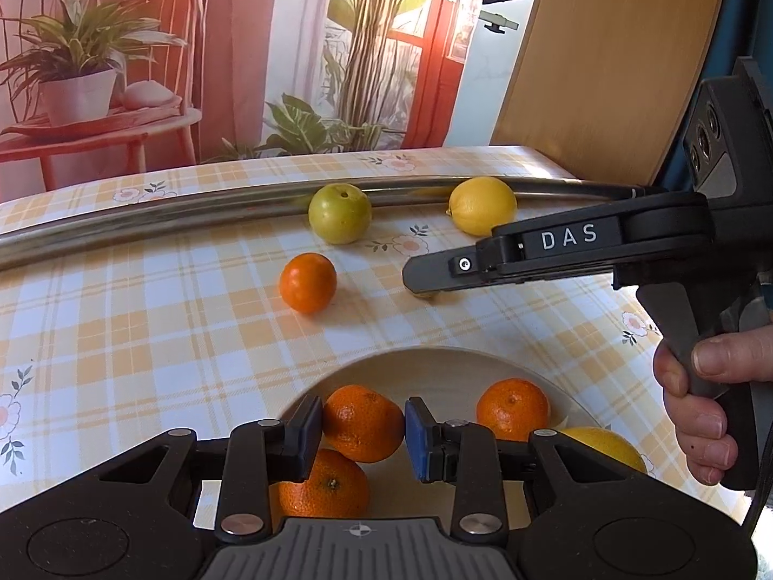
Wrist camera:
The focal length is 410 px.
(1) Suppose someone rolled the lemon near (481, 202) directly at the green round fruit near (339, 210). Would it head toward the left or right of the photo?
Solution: Left.
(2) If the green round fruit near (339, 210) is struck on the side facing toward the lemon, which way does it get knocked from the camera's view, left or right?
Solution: Left.
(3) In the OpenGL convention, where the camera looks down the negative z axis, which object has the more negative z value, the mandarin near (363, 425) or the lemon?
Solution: The lemon.
